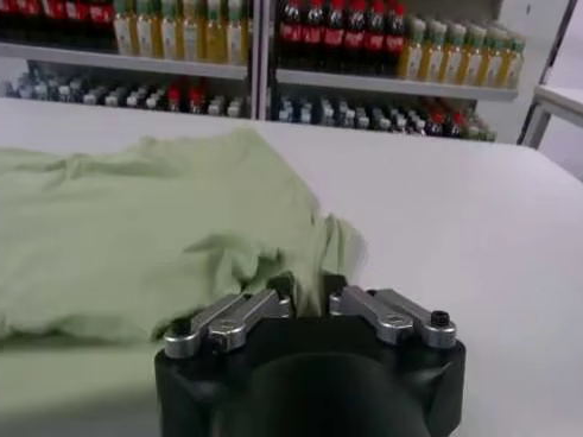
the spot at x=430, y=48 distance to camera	132 cm.
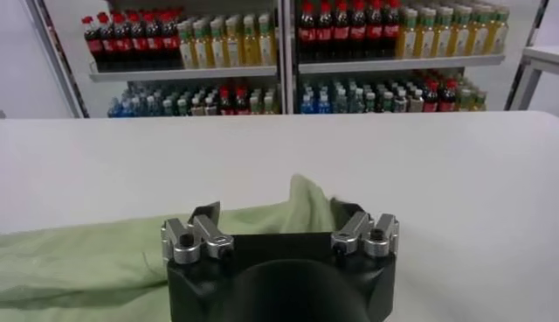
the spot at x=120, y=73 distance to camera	132 cm.
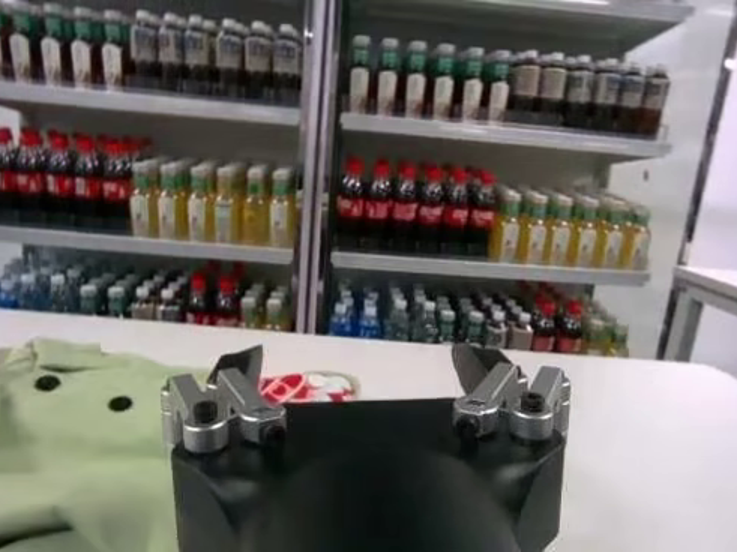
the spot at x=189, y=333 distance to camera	50 cm.
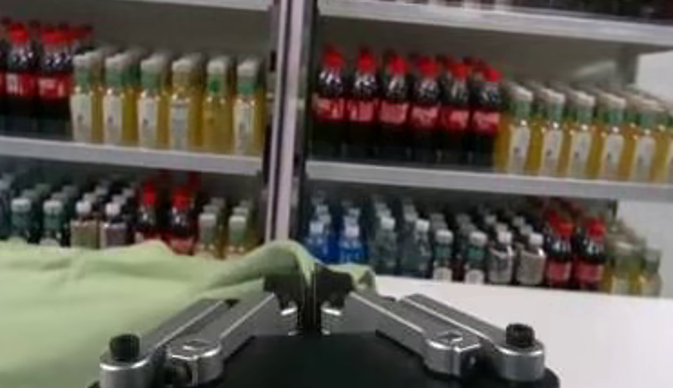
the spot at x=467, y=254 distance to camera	139 cm.
